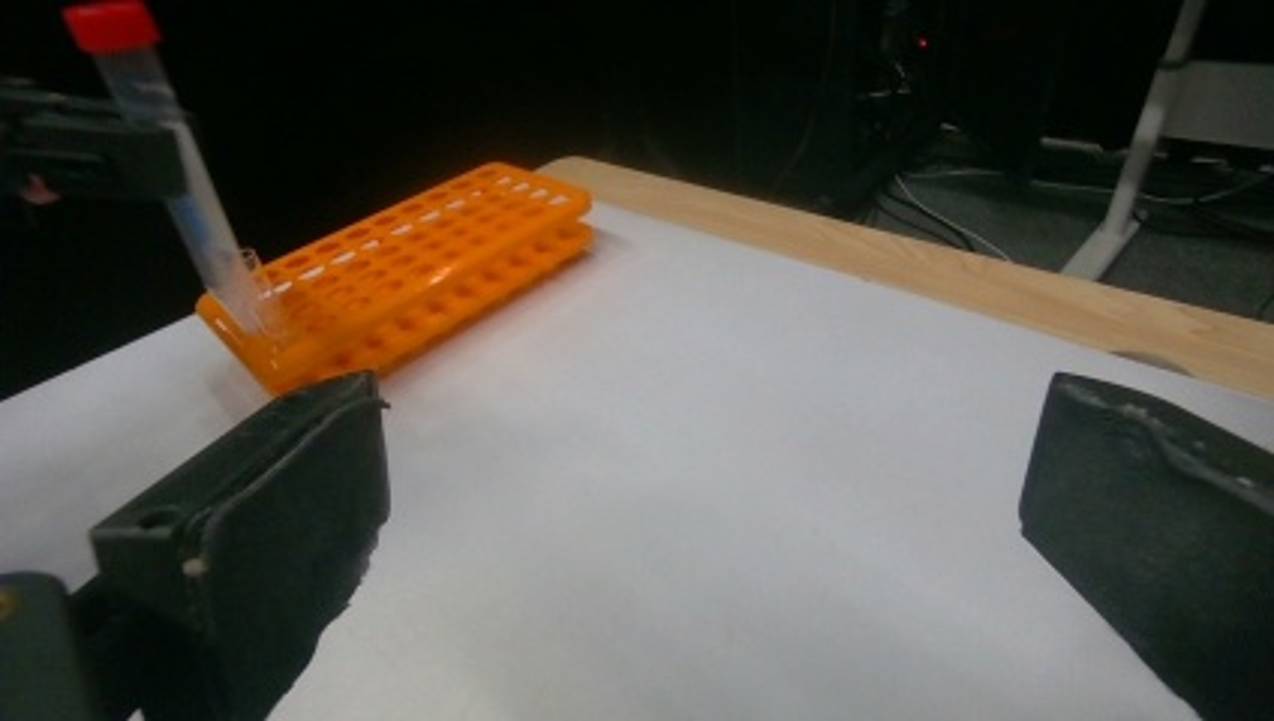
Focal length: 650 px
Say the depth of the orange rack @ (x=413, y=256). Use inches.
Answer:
It's 16.5 inches away.
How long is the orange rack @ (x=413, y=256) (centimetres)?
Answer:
It measures roughly 24.0 centimetres.
